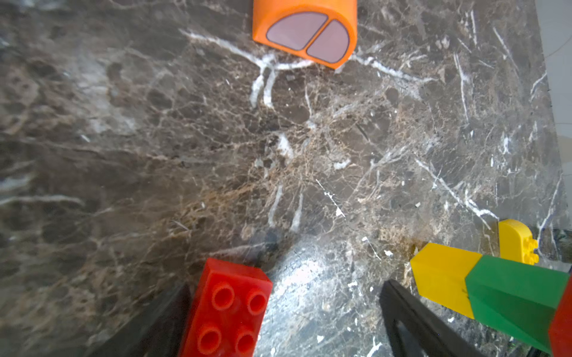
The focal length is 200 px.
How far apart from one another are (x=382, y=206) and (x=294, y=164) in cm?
8.5

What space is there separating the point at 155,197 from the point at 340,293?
0.422ft

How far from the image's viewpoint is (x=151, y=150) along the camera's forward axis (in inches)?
3.77

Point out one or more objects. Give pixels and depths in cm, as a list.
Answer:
- small red brick [228,308]: 8.5 cm

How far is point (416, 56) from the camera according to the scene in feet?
0.615

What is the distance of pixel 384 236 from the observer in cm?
16.0

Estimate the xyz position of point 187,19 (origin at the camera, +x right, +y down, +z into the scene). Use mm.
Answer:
(-50, -79, 105)

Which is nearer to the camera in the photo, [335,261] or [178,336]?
[178,336]

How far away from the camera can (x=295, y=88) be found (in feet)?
0.429

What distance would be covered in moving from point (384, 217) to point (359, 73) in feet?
0.356

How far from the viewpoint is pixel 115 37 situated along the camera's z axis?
92 mm

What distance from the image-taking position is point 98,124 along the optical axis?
88 millimetres

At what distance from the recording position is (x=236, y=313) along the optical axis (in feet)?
0.283

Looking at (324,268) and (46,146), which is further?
(324,268)

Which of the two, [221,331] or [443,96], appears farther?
[443,96]

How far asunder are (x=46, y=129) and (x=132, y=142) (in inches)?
1.12

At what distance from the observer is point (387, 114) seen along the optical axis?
0.167m

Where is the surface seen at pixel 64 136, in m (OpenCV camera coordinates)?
(-0.091, -0.017, 0.083)
